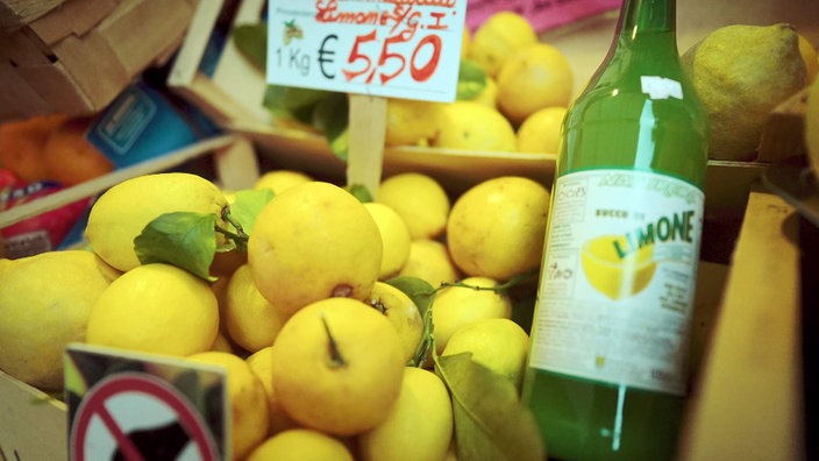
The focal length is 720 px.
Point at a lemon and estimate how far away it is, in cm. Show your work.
Location: (143, 210)
Opposite edges: (86, 238), (211, 182)
Span in the image = sqrt((211 - 86)^2 + (238 - 182)^2) = 137 px
Actual span: about 8.5 cm
Distance from the camera = focal length * actual span / span in the image = 720 * 8.5 / 137 = 44.7 cm
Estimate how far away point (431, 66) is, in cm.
55.7
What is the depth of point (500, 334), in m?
0.459
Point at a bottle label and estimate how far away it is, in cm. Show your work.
Location: (619, 278)
Opposite edges: (607, 381), (631, 171)
Span in the image = sqrt((631 - 607)^2 + (381 - 171)^2) = 211 px
Actual span: about 11.5 cm
Distance from the camera = focal length * actual span / span in the image = 720 * 11.5 / 211 = 39.2 cm
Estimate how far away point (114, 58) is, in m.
0.627
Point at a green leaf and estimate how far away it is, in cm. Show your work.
Location: (179, 241)
Opposite edges: (134, 240), (215, 243)
Span in the image = sqrt((215 - 134)^2 + (243 - 240)^2) = 81 px
Actual span: about 4.7 cm
Distance from the camera = focal length * actual span / span in the image = 720 * 4.7 / 81 = 41.8 cm
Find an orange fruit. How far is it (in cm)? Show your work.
Location: (73, 154)
Opposite edges: (55, 129), (91, 178)
Span in the image = sqrt((91 - 55)^2 + (178 - 129)^2) = 61 px
Actual span: about 5.7 cm
Distance from the camera = focal length * actual span / span in the image = 720 * 5.7 / 61 = 67.3 cm
